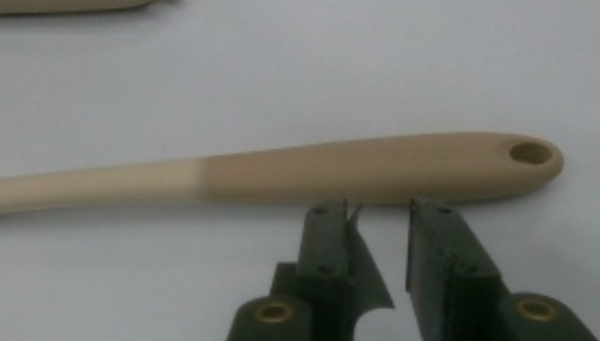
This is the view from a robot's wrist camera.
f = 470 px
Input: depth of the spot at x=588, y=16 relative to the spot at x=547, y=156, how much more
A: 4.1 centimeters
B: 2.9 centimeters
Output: A
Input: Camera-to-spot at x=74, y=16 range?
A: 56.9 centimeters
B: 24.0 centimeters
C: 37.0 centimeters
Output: B
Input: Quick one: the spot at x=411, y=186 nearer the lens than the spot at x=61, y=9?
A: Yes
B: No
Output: A
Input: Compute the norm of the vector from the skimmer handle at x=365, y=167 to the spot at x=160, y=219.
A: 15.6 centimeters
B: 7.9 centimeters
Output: B
